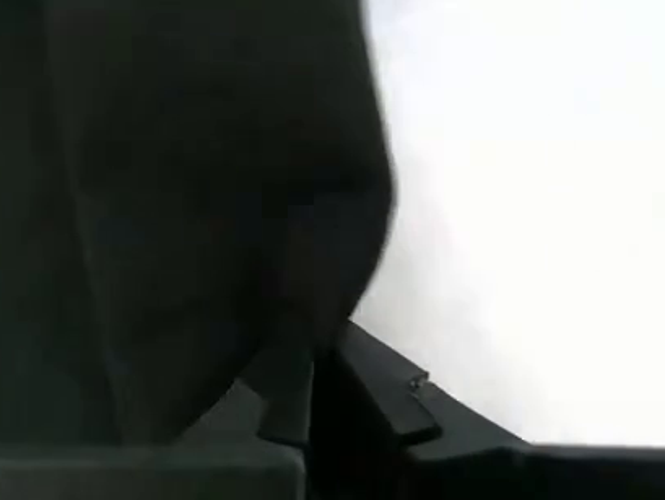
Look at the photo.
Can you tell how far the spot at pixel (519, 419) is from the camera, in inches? About 4.9in
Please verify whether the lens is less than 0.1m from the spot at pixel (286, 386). Yes
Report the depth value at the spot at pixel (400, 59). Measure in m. About 0.137m
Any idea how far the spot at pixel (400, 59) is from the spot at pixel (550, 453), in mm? About 118mm
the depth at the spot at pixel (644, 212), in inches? About 5.5in
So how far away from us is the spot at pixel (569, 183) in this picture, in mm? About 138mm
